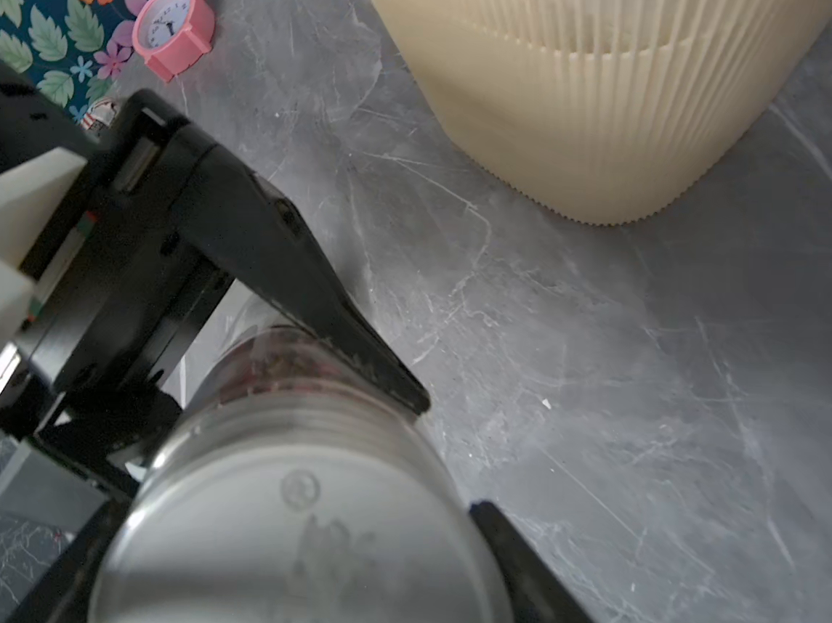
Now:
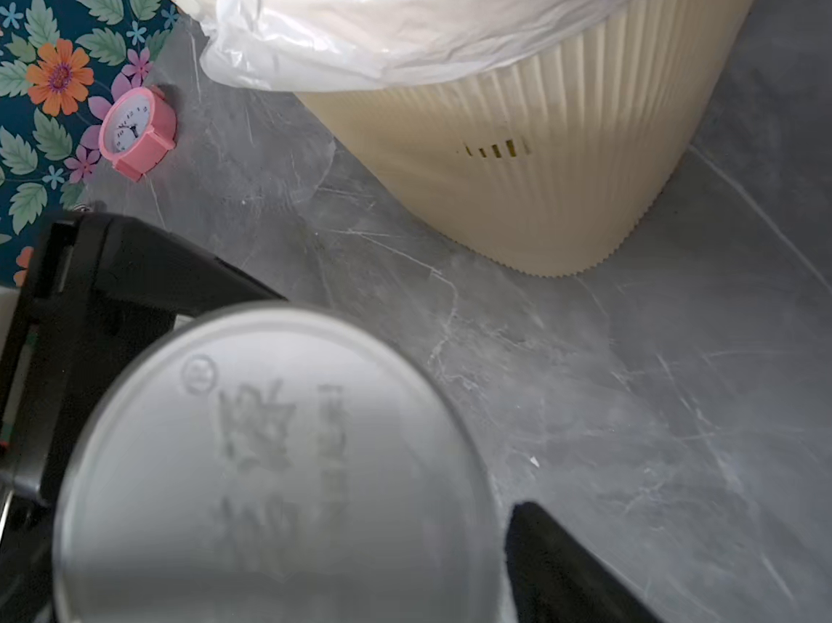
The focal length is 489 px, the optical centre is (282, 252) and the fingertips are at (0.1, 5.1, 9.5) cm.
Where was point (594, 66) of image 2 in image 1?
out of view
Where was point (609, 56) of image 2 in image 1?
out of view
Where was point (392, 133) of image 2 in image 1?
[468, 19]
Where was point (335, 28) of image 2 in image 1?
out of view
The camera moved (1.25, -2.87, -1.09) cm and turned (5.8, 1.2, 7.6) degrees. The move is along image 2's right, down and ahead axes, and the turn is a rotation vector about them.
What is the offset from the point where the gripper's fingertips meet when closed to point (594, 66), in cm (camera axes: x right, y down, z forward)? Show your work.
Same point in image 1: out of view, so can't triangulate
Depth by eye: about 15.9 cm
Right of the camera: about 10.1 cm
Down from the camera: about -5.7 cm
From the fingertips = (right, down, depth) - fingertips = (10.1, -5.7, 15.9) - (0.1, 5.1, 9.5) = (10.0, -10.8, 6.4) cm
Would closing now pinch that exact spot? no
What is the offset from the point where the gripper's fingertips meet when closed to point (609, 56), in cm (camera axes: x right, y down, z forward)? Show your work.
Same point in image 1: out of view, so can't triangulate
Depth by eye: about 15.6 cm
Right of the camera: about 10.4 cm
Down from the camera: about -5.8 cm
From the fingertips = (right, down, depth) - fingertips = (10.4, -5.8, 15.6) - (0.1, 5.1, 9.5) = (10.3, -10.9, 6.1) cm
Would closing now pinch that exact spot? no
